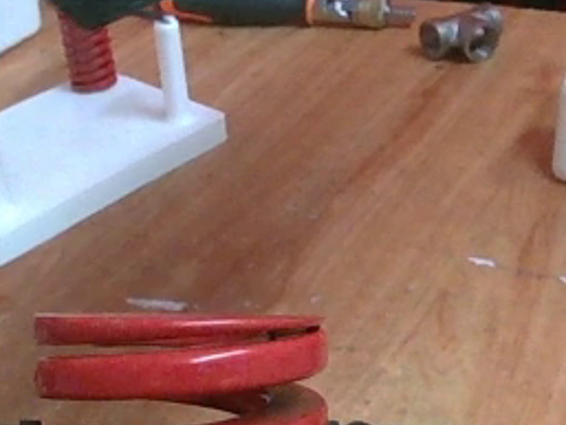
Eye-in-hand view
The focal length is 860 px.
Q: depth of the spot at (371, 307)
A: 36.2 centimeters
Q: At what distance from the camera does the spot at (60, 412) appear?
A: 31.9 centimeters
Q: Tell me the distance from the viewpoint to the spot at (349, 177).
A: 44.8 centimeters
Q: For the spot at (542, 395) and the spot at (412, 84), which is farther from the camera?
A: the spot at (412, 84)
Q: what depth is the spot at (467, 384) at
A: 32.3 centimeters
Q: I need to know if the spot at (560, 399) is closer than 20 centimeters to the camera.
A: no
